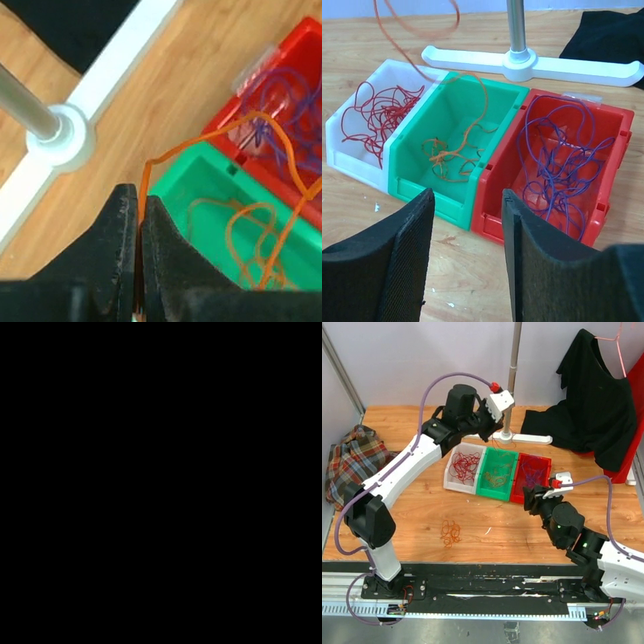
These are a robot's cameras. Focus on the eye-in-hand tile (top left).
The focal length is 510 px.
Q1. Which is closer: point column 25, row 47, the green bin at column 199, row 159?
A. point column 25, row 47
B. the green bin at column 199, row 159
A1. B.

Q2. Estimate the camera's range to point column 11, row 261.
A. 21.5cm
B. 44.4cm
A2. B.

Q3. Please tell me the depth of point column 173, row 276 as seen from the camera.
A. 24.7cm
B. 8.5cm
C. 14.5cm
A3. B.

